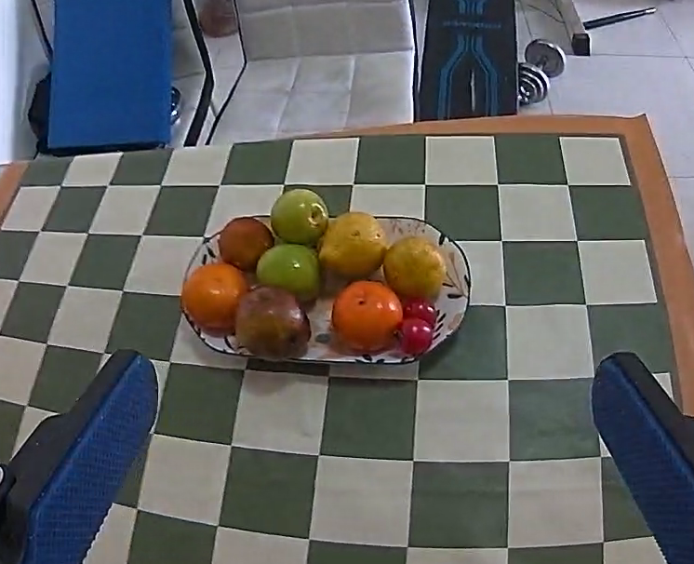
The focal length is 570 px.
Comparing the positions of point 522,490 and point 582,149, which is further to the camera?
point 582,149

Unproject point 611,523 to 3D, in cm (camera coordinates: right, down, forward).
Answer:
(21.4, 20.9, 41.3)

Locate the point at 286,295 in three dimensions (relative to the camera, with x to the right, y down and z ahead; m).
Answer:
(-0.051, 0.012, 0.493)

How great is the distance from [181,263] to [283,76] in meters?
0.766

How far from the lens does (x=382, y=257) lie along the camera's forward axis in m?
0.530

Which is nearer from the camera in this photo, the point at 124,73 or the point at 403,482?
the point at 403,482

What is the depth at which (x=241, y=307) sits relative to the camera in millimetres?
492

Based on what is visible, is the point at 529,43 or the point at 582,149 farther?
the point at 529,43

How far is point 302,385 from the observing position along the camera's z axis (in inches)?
20.55

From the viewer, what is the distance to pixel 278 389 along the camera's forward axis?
523 millimetres

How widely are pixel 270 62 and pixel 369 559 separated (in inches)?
44.63

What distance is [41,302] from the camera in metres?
0.610

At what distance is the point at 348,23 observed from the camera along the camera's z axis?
118.1cm

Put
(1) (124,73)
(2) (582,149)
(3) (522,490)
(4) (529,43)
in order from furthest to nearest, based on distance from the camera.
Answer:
(4) (529,43), (1) (124,73), (2) (582,149), (3) (522,490)

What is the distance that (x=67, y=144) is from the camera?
113.6 centimetres

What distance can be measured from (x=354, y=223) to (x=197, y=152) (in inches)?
11.18

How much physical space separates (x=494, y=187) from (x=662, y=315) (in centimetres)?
23.0

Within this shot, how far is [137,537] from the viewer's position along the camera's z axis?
46.0cm

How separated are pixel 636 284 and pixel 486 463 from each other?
234 millimetres

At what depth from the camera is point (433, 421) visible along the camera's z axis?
0.487 meters

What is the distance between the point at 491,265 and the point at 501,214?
0.065m

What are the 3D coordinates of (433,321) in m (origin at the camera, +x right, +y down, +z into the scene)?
(0.076, 0.036, 0.508)

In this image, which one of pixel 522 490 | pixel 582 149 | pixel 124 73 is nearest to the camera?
pixel 522 490
